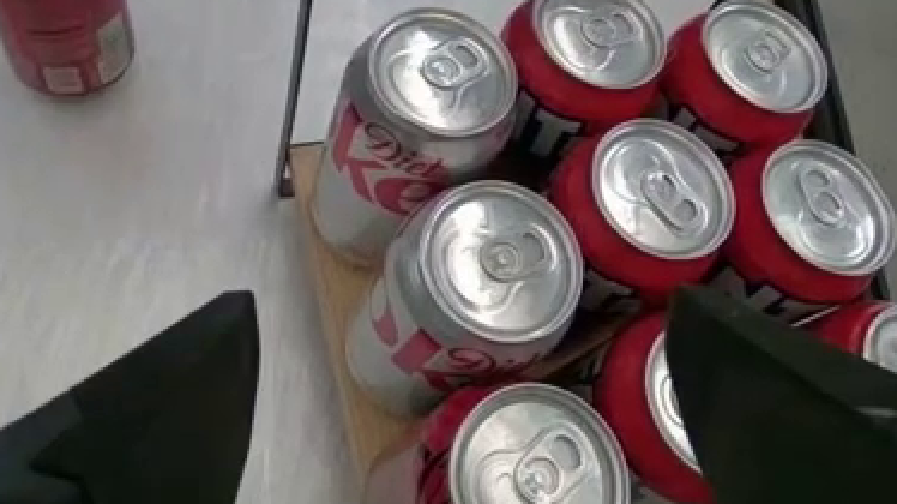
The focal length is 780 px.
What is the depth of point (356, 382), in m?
0.348
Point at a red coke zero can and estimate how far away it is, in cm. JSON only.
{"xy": [744, 75], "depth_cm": 30.2}
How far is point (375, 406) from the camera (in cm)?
34.2
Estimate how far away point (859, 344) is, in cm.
26.5
